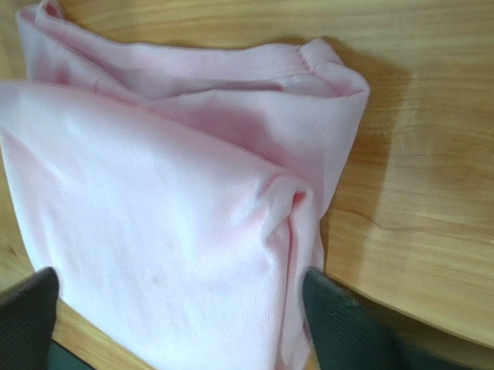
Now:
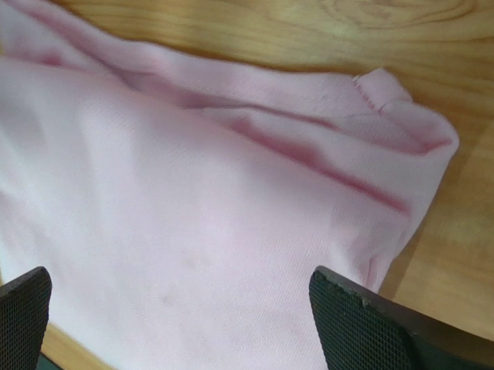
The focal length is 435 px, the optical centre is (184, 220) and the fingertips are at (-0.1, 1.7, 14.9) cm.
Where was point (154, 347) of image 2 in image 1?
[148, 325]
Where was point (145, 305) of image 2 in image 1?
[140, 287]
